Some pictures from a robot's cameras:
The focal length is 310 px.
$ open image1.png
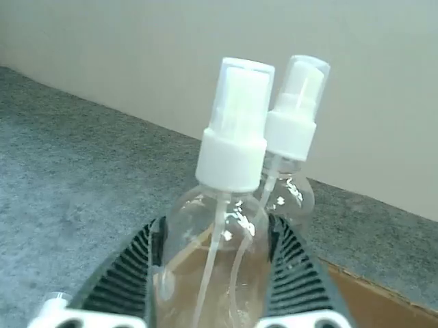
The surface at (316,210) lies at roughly 0.285 meters from the camera.
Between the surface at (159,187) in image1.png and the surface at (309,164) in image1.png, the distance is 0.159 meters.
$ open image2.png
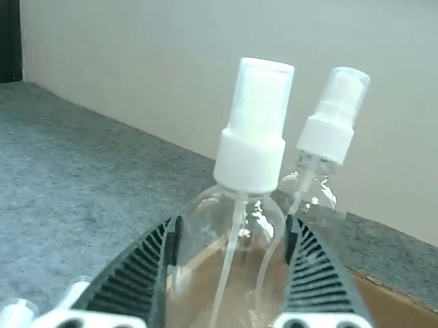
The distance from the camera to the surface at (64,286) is 0.178 meters.
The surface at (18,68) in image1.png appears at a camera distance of 0.512 meters.
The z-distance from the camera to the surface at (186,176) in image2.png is 0.337 meters.
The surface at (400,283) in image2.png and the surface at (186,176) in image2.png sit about 0.218 meters from each other.
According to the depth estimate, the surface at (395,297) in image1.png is 0.160 meters from the camera.
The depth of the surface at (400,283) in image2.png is 0.238 meters.
